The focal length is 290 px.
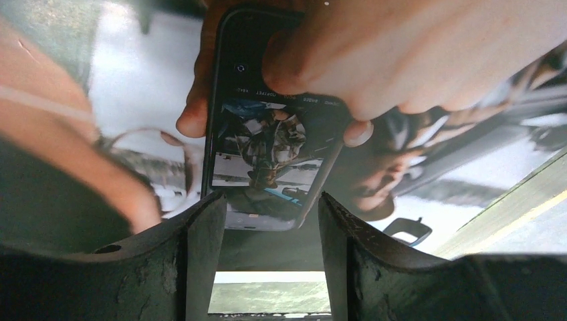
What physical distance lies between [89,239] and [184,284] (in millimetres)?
127

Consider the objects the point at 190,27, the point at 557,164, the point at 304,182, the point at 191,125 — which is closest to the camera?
the point at 190,27

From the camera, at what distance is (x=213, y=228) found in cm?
12.1

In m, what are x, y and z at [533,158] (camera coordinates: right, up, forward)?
(0.178, 0.003, 0.203)

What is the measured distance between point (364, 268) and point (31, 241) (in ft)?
0.650

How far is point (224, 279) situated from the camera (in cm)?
24.9

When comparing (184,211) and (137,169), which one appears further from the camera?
(137,169)

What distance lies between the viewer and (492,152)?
18.9 cm

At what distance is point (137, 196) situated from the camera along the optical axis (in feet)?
0.522

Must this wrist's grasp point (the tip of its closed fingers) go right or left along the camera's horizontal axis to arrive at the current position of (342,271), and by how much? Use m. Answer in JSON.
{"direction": "right", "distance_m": 0.025}

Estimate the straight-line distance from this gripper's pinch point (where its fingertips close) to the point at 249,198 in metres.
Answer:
0.033

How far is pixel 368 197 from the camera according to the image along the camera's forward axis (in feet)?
0.661

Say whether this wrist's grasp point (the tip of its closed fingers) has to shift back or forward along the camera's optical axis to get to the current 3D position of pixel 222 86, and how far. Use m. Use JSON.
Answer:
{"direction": "back", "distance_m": 0.027}

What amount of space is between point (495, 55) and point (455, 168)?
0.273ft

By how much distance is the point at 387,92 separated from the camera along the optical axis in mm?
141

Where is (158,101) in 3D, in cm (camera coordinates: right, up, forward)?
(-5.3, 2.6, 12.1)

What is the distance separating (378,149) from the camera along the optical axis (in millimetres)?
169

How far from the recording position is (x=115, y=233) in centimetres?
17.8

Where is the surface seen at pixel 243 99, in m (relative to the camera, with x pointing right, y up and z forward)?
(-0.018, 0.028, 0.128)

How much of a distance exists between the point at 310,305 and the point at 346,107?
27.4 cm

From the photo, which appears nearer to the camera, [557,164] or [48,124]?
[48,124]

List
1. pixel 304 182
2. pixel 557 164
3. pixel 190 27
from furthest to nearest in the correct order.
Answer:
pixel 557 164, pixel 304 182, pixel 190 27

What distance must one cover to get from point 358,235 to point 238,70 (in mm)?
79

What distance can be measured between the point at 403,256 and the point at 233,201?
4.87 inches

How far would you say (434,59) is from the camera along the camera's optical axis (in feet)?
0.434

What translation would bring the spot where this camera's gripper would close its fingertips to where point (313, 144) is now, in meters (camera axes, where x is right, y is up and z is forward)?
(0.023, 0.027, 0.006)

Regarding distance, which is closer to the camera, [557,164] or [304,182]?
[304,182]
